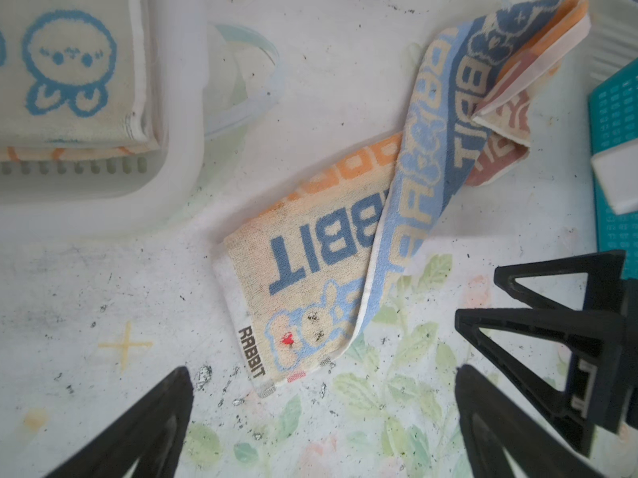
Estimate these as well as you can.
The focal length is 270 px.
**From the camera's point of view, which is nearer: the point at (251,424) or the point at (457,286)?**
The point at (251,424).

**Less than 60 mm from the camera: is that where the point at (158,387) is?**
No.

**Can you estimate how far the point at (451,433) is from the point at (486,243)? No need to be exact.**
~196 mm.

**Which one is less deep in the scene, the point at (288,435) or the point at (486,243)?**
The point at (288,435).

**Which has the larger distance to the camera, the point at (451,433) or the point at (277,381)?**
The point at (451,433).

